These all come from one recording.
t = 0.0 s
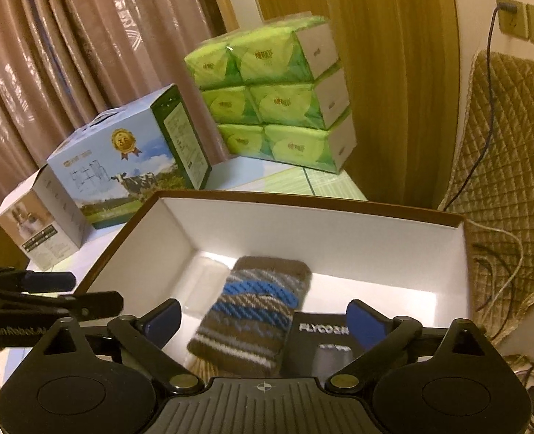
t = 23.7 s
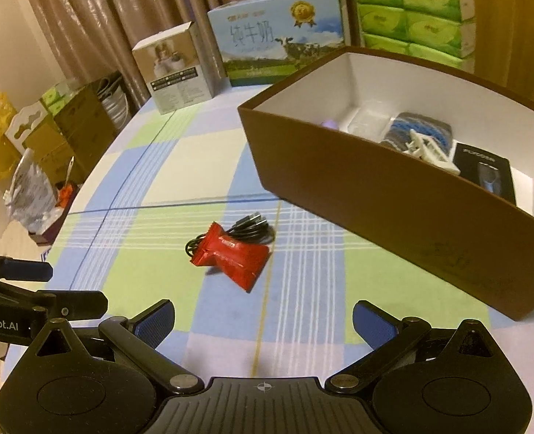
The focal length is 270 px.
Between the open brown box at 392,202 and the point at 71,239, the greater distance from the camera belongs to the point at 71,239.
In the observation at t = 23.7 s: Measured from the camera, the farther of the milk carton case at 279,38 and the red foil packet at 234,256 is the milk carton case.
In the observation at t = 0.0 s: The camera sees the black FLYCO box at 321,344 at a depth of 20.7 cm.
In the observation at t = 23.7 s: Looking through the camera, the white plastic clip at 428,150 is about 25.7 cm away.
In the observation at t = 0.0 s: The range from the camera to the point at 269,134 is 46.9 cm.
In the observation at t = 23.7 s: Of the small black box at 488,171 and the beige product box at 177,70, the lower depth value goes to the small black box.
